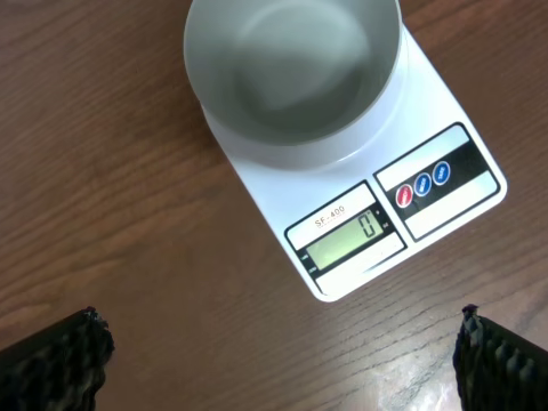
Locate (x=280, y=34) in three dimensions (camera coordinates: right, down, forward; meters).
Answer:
(0.004, -0.113, 0.244)

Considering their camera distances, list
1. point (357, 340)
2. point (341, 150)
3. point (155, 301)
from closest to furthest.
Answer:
point (341, 150) → point (357, 340) → point (155, 301)

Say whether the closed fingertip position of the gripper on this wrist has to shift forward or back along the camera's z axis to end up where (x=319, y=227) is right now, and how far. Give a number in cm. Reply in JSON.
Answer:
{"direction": "forward", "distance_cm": 16.2}

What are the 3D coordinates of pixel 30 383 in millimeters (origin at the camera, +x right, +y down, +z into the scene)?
(-47, 34, 71)

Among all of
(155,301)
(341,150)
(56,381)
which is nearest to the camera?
(56,381)

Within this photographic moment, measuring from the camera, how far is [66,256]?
0.311m

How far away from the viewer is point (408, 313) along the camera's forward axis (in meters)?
0.263

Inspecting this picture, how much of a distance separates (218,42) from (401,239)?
0.175 m

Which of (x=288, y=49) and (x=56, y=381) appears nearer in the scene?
(x=56, y=381)

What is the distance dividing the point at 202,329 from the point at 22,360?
23.0 cm

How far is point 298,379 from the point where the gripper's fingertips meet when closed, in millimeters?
204

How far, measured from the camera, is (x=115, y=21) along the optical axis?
31.1 centimetres

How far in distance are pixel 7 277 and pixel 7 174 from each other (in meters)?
0.089

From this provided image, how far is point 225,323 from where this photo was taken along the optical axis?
0.286 meters

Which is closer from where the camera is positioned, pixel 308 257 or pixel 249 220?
pixel 308 257

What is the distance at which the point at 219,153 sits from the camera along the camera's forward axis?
0.292 metres

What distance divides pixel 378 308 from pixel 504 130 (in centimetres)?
15.5

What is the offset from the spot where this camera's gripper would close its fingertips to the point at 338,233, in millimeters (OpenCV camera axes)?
(43, -15, 160)

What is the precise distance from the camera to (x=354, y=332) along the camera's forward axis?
0.883 feet

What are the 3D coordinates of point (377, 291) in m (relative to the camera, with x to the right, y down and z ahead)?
(0.075, 0.063, 0.267)

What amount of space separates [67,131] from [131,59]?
81mm

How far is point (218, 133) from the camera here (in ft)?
0.816

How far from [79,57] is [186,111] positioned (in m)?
0.109

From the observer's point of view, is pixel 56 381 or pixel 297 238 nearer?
pixel 56 381

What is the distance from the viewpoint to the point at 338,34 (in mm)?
237

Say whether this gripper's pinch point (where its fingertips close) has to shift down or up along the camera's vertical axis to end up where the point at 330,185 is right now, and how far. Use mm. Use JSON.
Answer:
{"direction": "up", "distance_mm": 48}

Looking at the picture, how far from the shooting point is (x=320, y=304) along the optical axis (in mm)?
274
